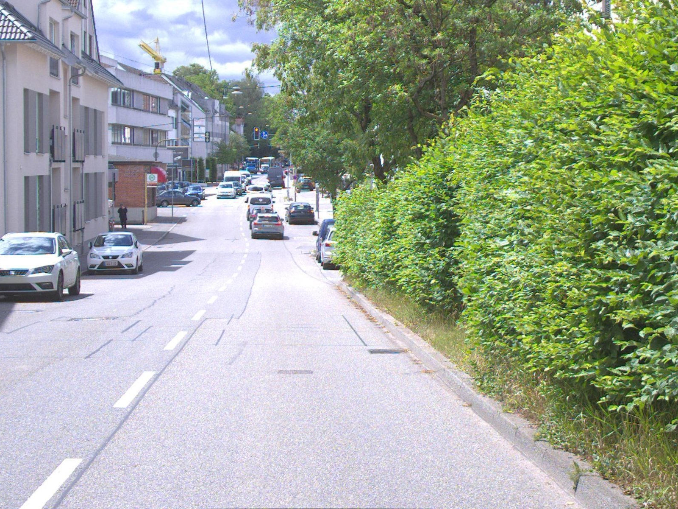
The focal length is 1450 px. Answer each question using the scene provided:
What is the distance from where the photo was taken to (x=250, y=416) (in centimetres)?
1186

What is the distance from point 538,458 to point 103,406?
170 inches

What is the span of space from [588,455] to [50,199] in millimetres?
44722

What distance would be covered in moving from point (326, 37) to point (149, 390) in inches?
569

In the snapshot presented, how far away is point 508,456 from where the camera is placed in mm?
9942

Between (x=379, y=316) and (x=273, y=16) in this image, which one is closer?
(x=379, y=316)

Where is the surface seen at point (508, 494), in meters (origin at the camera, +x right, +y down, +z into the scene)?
(1.00, 1.41, 8.59)

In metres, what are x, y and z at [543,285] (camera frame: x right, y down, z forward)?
(1.33, 0.20, 9.52)

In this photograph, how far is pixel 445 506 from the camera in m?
8.22

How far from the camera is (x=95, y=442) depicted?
10.5 meters

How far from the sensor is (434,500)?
834cm

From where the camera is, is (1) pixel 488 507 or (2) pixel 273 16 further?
(2) pixel 273 16

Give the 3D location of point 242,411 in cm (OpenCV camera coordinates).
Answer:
(-82, 132, 1232)

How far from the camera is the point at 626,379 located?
7499 mm

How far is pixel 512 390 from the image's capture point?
11.7m

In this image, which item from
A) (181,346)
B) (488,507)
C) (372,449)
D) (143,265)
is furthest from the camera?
(143,265)

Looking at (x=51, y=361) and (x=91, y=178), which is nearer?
(x=51, y=361)

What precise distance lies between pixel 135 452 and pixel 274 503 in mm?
2202

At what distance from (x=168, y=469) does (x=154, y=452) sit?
1.98 feet

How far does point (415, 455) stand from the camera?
391 inches

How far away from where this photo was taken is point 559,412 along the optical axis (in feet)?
33.0

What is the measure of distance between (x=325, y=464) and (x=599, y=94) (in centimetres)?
295

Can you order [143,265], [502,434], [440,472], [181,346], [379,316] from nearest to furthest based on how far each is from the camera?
1. [440,472]
2. [502,434]
3. [181,346]
4. [379,316]
5. [143,265]
